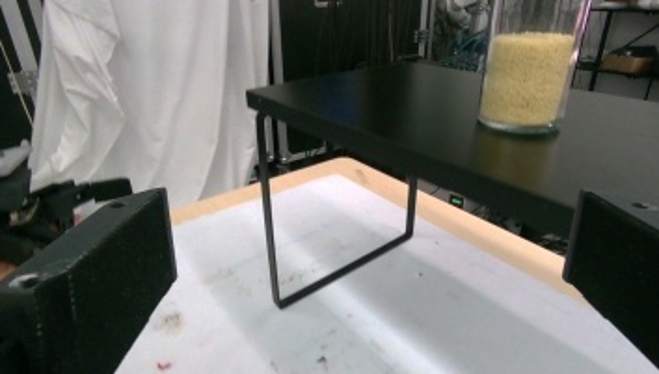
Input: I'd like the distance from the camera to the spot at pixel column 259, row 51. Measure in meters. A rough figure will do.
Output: 1.75 meters or so.
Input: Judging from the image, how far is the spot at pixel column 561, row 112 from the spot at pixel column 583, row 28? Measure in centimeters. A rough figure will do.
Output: Estimated: 4 centimeters.
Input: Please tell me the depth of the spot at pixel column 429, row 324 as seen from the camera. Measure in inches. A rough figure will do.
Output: Its depth is about 15 inches.
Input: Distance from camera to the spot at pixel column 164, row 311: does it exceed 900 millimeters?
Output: no
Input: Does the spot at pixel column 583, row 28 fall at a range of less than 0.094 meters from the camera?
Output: no
